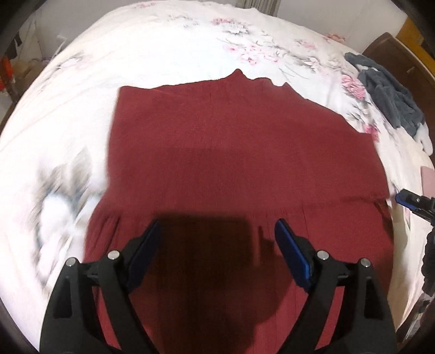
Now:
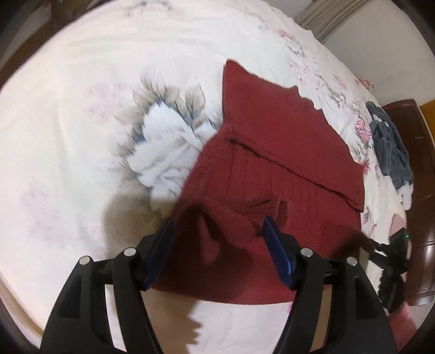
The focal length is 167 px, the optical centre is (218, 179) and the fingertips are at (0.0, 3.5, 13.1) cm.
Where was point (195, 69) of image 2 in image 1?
[85, 125]
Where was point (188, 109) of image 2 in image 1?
[72, 189]
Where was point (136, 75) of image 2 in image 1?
[34, 170]
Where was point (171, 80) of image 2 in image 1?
[60, 157]
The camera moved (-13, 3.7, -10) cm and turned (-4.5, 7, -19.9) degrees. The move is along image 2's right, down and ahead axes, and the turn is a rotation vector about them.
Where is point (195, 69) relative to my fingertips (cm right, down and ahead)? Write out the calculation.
Match in image 1: (85, 125)
Lens distortion: too large to triangulate
Depth by eye ≈ 23.9 cm
Right of the camera ≈ -4.1 cm
Down from the camera ≈ -18.8 cm
From the fingertips = (right, down, depth) − fingertips = (-4.1, -18.8, 23.9) − (0.0, 3.5, 13.1) = (-4.1, -22.3, 10.8) cm
Between the fingers? no
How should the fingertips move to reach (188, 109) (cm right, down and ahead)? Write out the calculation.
Match in image 1: (72, 189)
Lens distortion: too large to triangulate
Depth by eye ≈ 21.3 cm
Right of the camera ≈ -4.2 cm
Down from the camera ≈ -9.5 cm
From the fingertips = (right, down, depth) − fingertips = (-4.2, -9.5, 21.3) − (0.0, 3.5, 13.1) = (-4.2, -13.0, 8.2) cm
Between the fingers? no
